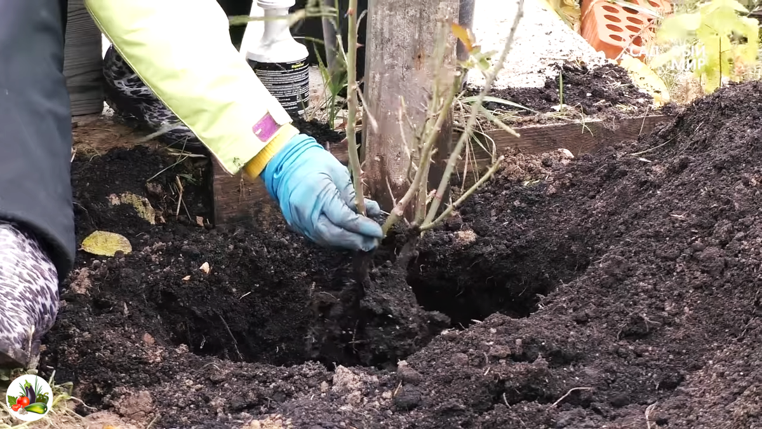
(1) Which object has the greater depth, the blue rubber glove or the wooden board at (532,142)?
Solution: wooden board
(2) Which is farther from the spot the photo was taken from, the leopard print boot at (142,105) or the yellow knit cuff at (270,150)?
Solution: leopard print boot
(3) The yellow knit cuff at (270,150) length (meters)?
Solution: 0.08
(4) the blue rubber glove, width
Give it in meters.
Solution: 0.10
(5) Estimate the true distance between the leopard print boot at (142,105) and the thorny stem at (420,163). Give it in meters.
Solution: 0.54
